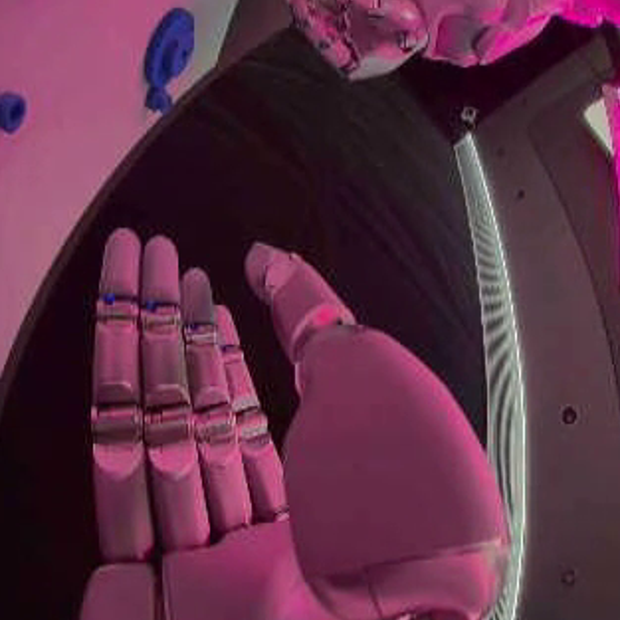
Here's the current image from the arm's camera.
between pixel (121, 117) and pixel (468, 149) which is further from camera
pixel (468, 149)
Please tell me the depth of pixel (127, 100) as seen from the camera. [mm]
168
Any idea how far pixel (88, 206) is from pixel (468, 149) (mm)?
3285
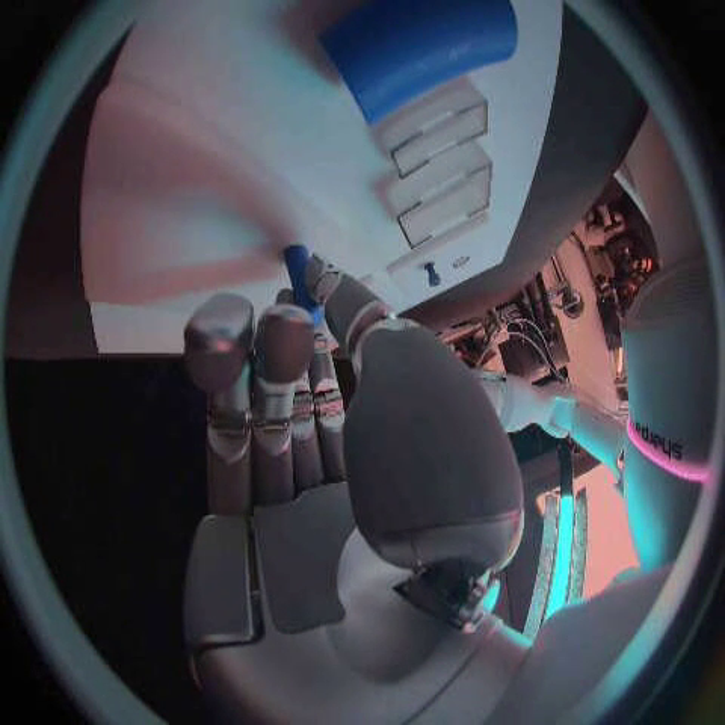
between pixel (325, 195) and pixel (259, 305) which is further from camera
pixel (259, 305)
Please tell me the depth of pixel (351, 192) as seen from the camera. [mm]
107
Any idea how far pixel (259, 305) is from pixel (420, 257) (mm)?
163
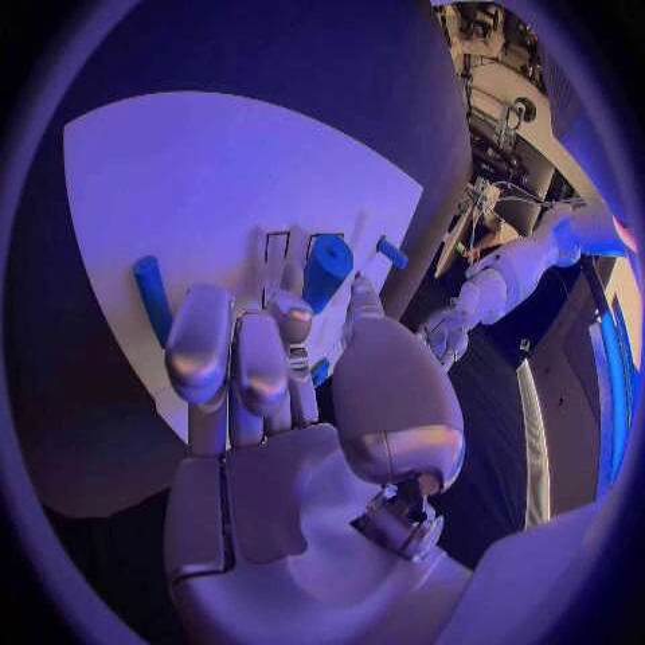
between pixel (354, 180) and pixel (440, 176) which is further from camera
pixel (440, 176)
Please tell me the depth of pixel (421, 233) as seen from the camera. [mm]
352
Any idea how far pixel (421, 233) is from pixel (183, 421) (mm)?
496
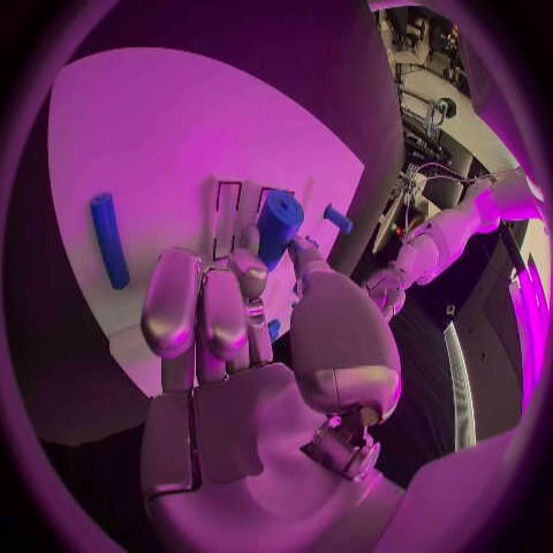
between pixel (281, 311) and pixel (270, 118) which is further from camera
pixel (281, 311)
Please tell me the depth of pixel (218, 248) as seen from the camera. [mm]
135
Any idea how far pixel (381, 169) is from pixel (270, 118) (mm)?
388
